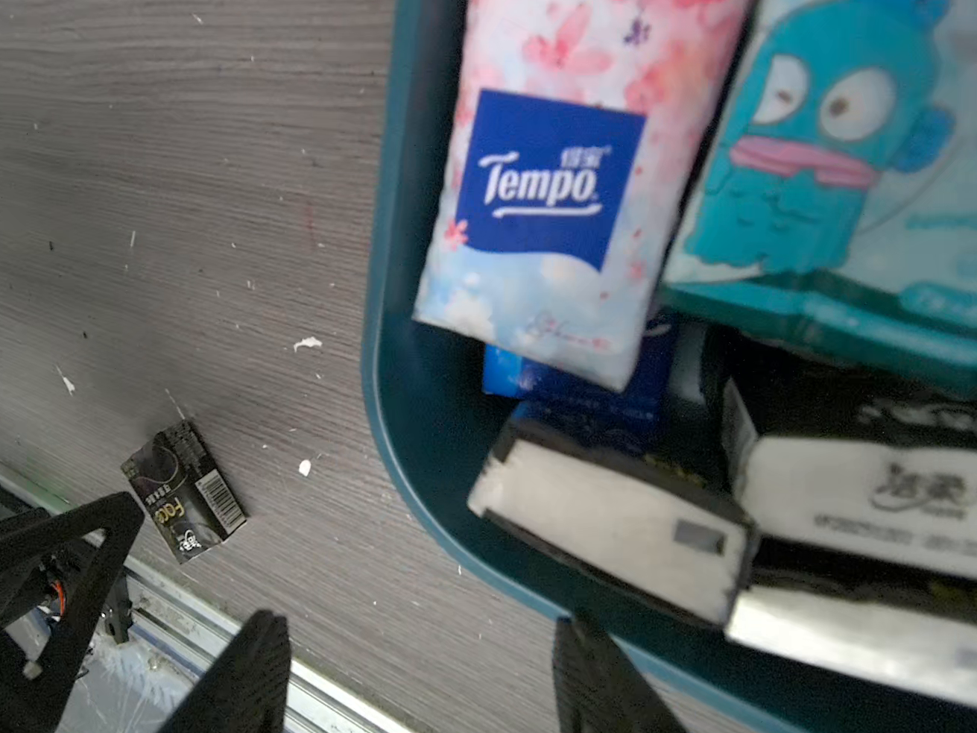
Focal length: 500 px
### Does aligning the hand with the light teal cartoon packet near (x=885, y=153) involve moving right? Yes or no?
Yes

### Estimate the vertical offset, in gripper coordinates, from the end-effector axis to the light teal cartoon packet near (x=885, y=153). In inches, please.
Up: 3.1 inches.

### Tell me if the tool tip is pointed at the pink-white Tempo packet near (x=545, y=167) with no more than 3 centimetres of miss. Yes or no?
No

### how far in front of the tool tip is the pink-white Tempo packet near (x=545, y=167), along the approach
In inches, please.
Approximately 1.6 inches.

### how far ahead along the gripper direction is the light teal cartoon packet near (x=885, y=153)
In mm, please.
19 millimetres.

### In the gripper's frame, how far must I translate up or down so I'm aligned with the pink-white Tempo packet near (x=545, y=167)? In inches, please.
Up: 2.9 inches.

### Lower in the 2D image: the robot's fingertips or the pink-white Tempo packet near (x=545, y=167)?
The robot's fingertips.

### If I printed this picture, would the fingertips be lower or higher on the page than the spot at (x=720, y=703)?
Higher.

